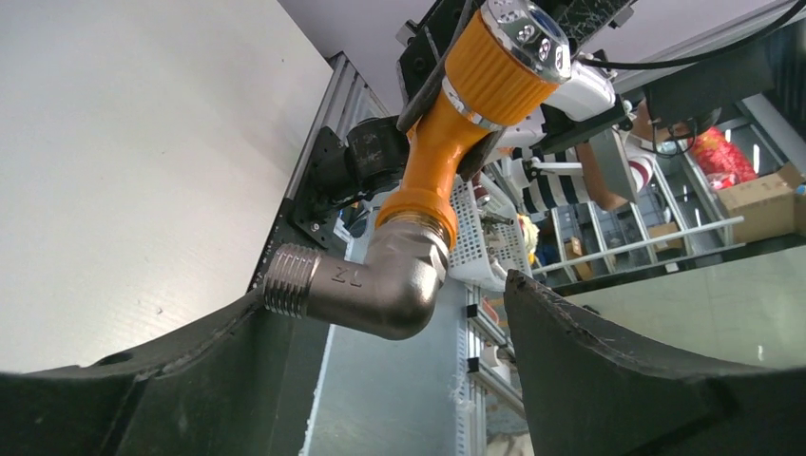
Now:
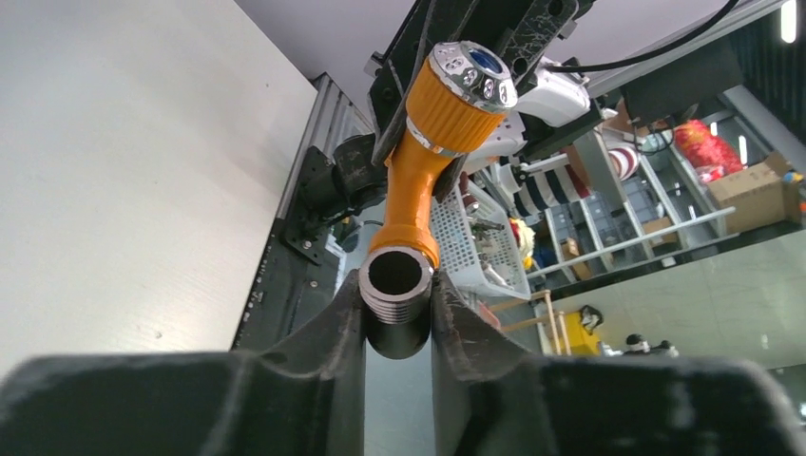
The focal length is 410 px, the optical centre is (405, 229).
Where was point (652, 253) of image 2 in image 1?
[656, 257]
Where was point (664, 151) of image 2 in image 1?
[677, 156]
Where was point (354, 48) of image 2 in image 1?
[374, 28]
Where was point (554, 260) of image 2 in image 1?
[557, 259]
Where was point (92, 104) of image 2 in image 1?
[102, 66]
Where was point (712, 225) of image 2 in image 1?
[719, 233]
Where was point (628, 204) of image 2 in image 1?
[636, 207]
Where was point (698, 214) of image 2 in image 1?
[705, 221]
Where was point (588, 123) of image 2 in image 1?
[610, 120]
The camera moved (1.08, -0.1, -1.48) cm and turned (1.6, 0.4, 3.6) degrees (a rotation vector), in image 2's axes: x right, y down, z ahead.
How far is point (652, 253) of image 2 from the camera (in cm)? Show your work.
Same point in image 1: (656, 257)
Lens distortion: small
With the camera's turn undone = (656, 257) rotated by (-1.6, -0.4, -3.6) degrees = (654, 253)
Disparity in x = 654 - 652 = 2 px, too small to triangulate
Depth by eye ≈ 397.0 cm
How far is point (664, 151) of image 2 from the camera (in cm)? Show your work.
Same point in image 1: (677, 156)
Lens distortion: small
With the camera's turn undone = (677, 156) rotated by (-1.6, -0.4, -3.6) degrees = (667, 151)
Disparity in x = 667 - 664 = 3 px, too small to triangulate
Depth by eye ≈ 409.8 cm
